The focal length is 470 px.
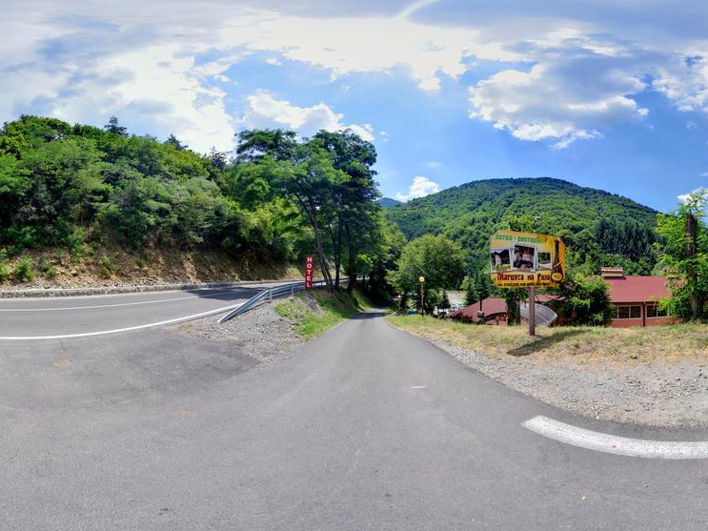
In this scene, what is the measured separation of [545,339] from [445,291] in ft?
114

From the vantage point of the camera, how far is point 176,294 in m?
18.6

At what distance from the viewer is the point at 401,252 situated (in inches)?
1620

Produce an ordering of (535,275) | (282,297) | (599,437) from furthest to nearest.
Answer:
(282,297), (535,275), (599,437)

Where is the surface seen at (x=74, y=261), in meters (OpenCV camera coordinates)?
(-13.37, -0.22, 20.58)

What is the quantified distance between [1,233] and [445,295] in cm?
3406

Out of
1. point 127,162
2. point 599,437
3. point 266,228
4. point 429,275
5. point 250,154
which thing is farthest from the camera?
point 429,275

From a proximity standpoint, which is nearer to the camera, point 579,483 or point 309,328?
point 579,483

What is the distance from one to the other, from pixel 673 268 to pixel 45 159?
81.1 feet

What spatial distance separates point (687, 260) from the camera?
989 centimetres

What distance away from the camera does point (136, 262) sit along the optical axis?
74.7 feet

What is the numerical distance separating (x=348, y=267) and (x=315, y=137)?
879 centimetres

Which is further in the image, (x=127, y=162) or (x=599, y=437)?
(x=127, y=162)

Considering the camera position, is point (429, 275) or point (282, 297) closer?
point (282, 297)

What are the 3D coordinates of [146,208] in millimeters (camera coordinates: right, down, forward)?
(-10899, -3040, 23305)

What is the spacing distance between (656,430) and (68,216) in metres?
24.8

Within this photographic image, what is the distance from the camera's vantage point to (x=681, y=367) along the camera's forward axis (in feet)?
22.3

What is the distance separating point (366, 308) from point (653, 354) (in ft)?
82.8

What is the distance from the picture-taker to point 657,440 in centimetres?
425

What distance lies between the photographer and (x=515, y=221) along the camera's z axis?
32374mm

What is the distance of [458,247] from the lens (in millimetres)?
38842

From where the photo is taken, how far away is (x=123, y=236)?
23.2m

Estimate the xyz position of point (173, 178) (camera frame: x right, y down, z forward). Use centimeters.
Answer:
(-1142, -554, 2851)
